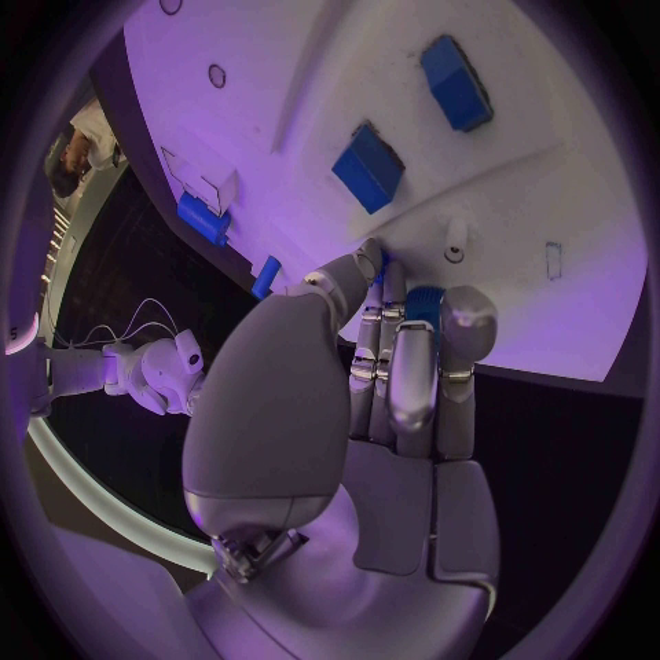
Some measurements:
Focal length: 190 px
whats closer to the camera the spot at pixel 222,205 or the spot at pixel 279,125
The spot at pixel 279,125.

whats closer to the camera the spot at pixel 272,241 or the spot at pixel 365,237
The spot at pixel 365,237.

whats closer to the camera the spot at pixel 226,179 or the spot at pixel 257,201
The spot at pixel 226,179.

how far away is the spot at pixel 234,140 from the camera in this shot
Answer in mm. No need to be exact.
90 millimetres.

